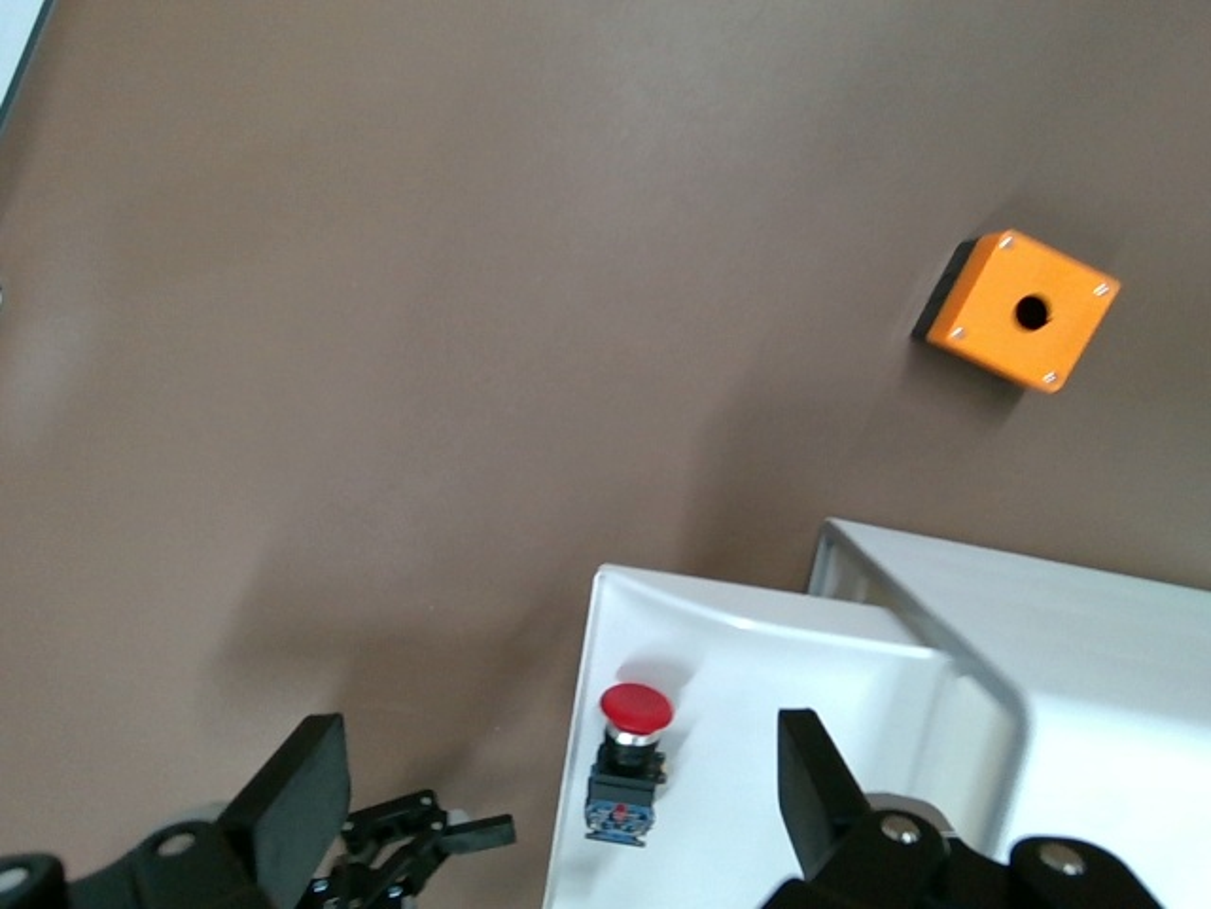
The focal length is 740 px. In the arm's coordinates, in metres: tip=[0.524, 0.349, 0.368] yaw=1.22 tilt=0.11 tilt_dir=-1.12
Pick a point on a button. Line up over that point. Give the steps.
Button: pixel (634, 748)
Spot straight below the gripper: (629, 440)
Offset right in the image ≈ 0.010 m
Offset up in the image ≈ -0.126 m
Image right, in the arm's axes = (cos(yaw), sin(yaw)) = (cos(1.22), sin(1.22)) = (0.344, 0.939)
Image up, in the arm's axes = (-sin(yaw), cos(yaw)) = (-0.939, 0.344)
Move = offset right · image right + offset up · image up = 0.010 · (0.344, 0.939) + (-0.126) · (-0.939, 0.344) = (0.122, -0.034) m
Goal = tip + move = (0.524, 0.349) + (0.122, -0.034) = (0.646, 0.315) m
Length of the move = √(0.122² + (-0.034)²) = 0.127 m
Lined up to begin with (within 0.02 m)? 0.127 ≥ 0.02, so no
